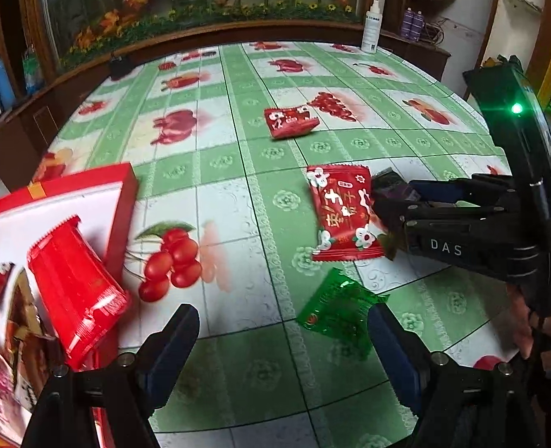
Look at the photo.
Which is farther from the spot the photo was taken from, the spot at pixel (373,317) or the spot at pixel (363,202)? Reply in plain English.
The spot at pixel (363,202), it's more distant.

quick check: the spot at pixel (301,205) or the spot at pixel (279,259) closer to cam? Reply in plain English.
The spot at pixel (279,259) is in front.

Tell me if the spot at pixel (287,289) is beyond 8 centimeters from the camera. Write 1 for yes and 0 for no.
1

